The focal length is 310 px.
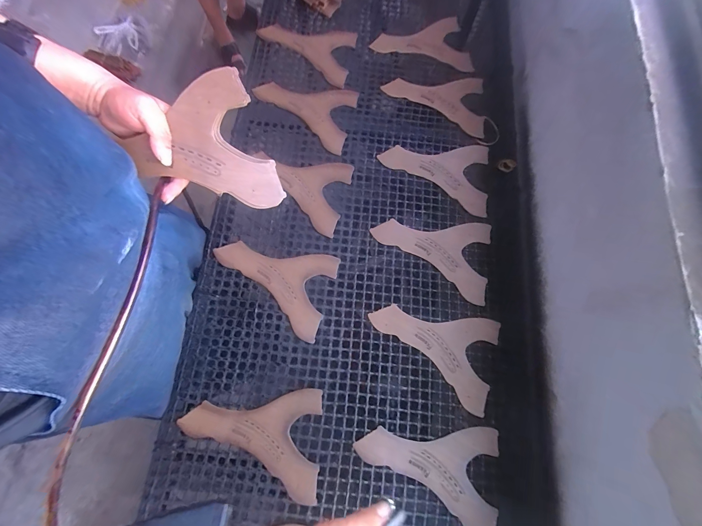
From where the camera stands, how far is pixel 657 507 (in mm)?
314

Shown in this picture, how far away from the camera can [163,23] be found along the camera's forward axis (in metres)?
1.511

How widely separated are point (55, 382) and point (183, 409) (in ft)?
1.102

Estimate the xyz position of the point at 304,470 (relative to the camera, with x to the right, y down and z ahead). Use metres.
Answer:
(-0.071, 0.315, 0.464)

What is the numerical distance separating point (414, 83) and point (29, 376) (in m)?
0.790

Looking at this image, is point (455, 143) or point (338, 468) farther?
point (455, 143)

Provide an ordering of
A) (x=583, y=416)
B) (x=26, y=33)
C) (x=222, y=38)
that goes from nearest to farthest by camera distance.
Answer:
(x=26, y=33) < (x=583, y=416) < (x=222, y=38)

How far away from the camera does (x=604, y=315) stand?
421 millimetres

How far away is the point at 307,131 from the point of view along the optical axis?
2.111ft

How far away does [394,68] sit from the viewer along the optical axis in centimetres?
70.7

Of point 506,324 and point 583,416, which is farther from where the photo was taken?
point 506,324

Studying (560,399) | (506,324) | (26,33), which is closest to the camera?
(26,33)

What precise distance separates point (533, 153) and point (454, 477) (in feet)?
2.056

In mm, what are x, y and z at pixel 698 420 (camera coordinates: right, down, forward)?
(332, 150, 292)

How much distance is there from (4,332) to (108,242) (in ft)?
0.345

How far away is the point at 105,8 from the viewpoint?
1.300 meters

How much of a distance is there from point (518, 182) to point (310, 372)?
0.561 m

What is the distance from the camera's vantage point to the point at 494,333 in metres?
0.545

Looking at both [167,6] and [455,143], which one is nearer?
[455,143]

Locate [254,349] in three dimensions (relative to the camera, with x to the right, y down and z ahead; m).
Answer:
(-0.166, 0.150, 0.526)

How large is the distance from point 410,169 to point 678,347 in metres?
0.478

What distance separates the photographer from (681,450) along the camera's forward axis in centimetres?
30.2

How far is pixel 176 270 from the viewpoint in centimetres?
40.2
